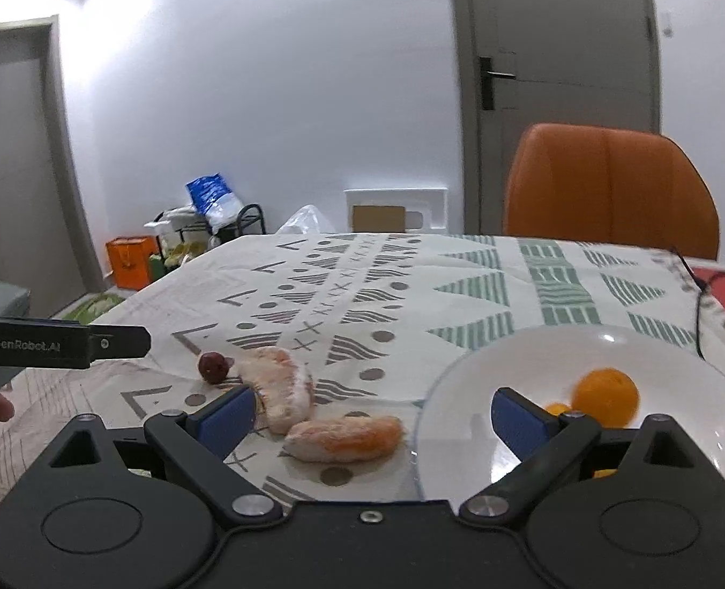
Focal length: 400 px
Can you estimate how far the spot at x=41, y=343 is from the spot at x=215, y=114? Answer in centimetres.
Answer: About 202.6 centimetres.
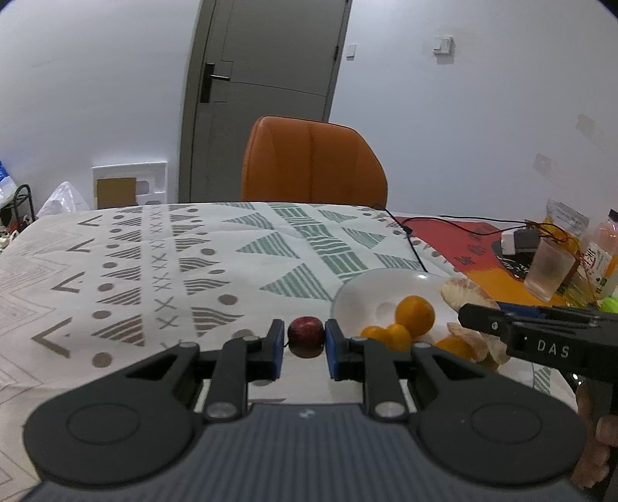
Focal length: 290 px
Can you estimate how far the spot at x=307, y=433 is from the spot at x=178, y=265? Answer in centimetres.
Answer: About 28.8 centimetres.
